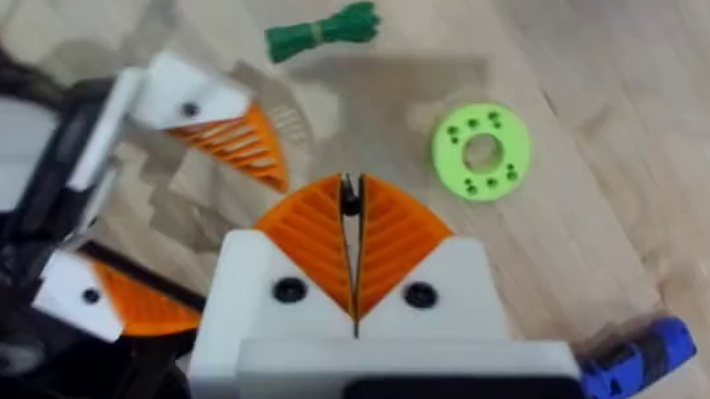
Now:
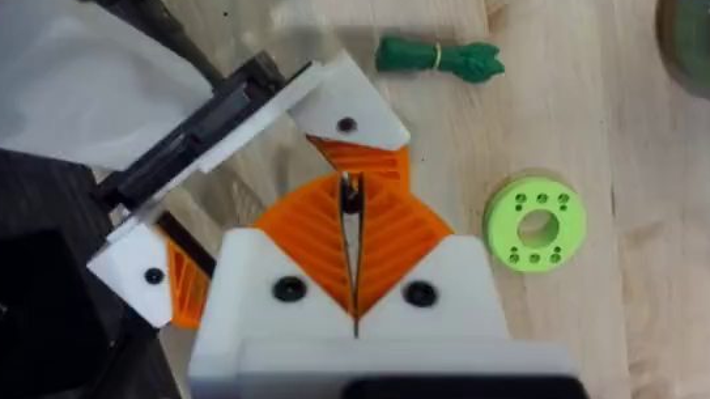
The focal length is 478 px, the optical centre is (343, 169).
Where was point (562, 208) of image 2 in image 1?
[497, 126]
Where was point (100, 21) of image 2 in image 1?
out of view
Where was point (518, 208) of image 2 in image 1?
[455, 141]
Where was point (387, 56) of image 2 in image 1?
[276, 48]
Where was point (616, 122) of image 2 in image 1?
[517, 26]
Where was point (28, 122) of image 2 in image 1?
out of view
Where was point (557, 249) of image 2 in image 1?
[510, 166]
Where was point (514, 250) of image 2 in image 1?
[468, 182]
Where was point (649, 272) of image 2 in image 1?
[618, 158]
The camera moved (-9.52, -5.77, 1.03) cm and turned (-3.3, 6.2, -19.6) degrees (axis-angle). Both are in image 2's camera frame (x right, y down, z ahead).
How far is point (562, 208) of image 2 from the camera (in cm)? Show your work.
In image 1: (497, 126)
Lens distortion: small
Corrected for the turn = (497, 126) rotated by (3.3, -6.2, 19.6) degrees = (453, 145)
Shift in x = 453 - 562 = -109 px
Pixels from centre = 453 - 343 = 110 px
Depth = (focal length * move right - pixels from centre * move ahead) / shift = (478 * (-9.52) - 110 * 1.03) / (-109) = (-4550.56 - 113.3) / (-109) = -4663.86 / (-109) = 42.8 cm
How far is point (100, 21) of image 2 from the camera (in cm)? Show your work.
In image 1: out of view, so can't triangulate
Depth by eye ~ 14.9 cm
